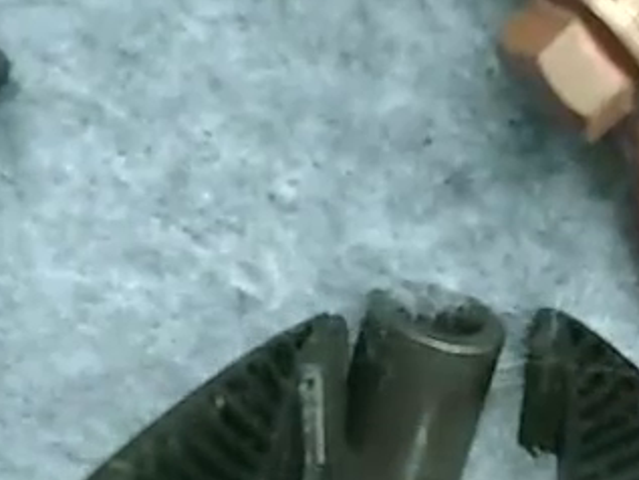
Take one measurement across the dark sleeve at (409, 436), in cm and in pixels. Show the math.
True size ≈ 1.7 cm
Edge pixels: (344, 416), (469, 454)
Apparent size = √((469 - 344)² + (454 - 416)²) = 131 px
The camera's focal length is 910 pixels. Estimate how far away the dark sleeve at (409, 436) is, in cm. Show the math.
Depth = focal length · true size / apparent size = 910 · 1.7 / 131 = 11.8 cm
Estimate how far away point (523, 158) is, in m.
0.117
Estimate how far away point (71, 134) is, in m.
0.118
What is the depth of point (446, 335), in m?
0.112
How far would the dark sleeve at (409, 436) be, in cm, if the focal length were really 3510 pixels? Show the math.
Depth = focal length · true size / apparent size = 3510 · 1.7 / 131 = 45.5 cm
